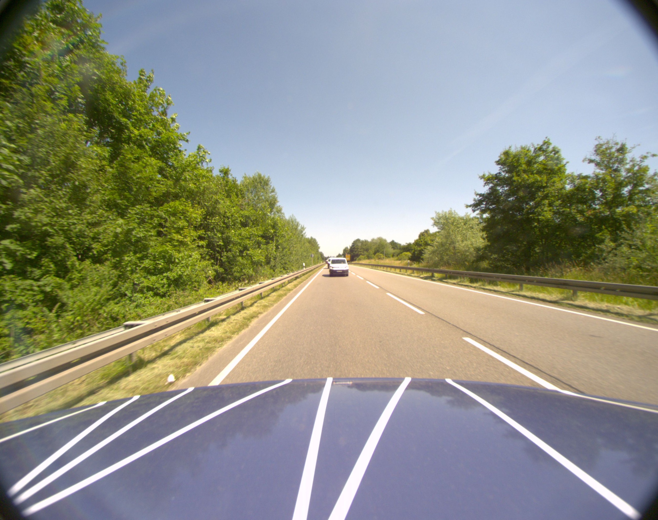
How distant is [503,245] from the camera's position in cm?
1583

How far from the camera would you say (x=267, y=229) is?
856 inches

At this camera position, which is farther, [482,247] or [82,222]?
[482,247]

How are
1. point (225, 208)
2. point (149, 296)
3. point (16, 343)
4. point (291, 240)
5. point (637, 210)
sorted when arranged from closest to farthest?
1. point (16, 343)
2. point (149, 296)
3. point (637, 210)
4. point (225, 208)
5. point (291, 240)

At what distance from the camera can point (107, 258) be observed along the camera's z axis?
6.10 metres

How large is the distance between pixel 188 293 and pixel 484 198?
59.9ft

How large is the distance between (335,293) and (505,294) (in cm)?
702

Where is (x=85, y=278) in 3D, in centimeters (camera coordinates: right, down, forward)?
(-524, 35, 495)

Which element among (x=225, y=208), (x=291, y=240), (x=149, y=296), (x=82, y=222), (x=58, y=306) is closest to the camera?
(x=58, y=306)

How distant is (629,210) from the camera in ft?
32.3

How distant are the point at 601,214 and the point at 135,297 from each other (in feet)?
63.4

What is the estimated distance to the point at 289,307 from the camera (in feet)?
27.4

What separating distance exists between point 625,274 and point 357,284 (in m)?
11.6

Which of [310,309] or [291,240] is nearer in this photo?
[310,309]

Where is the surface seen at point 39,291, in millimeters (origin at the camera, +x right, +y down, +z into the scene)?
(-5928, 584, 4714)

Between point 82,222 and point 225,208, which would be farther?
point 225,208

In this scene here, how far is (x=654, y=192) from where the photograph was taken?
8504 mm

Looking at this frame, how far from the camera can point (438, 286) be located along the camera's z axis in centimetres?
1276

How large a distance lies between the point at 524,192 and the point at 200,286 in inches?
722

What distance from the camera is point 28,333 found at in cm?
403

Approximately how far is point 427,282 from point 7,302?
16159mm

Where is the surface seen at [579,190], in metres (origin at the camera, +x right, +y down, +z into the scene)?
(12.98, -3.75, 12.03)

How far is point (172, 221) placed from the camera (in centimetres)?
1147
